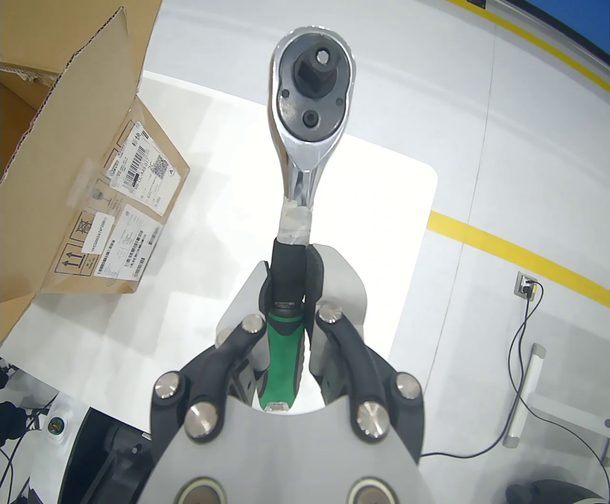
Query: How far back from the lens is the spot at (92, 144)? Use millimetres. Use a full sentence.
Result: Relative to the camera, the spot at (92, 144) sits at a depth of 209 millimeters.
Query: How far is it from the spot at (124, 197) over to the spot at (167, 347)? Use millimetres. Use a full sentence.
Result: The distance separating the spot at (124, 197) and the spot at (167, 347) is roughly 235 millimeters.
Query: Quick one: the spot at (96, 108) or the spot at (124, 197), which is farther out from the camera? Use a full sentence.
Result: Of the pair the spot at (124, 197) and the spot at (96, 108), the one farther out is the spot at (124, 197).
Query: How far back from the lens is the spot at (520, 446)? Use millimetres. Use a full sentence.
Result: From where the picture was taken, the spot at (520, 446) is about 903 millimeters away.
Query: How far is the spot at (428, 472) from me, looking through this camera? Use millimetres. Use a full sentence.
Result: The range from the camera to the spot at (428, 472) is 864 millimeters.
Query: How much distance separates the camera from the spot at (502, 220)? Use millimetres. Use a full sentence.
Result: From the viewpoint of this photo, the spot at (502, 220) is 1078 millimeters away.
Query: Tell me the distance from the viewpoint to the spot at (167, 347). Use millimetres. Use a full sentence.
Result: From where the picture was taken, the spot at (167, 347) is about 363 millimeters away.
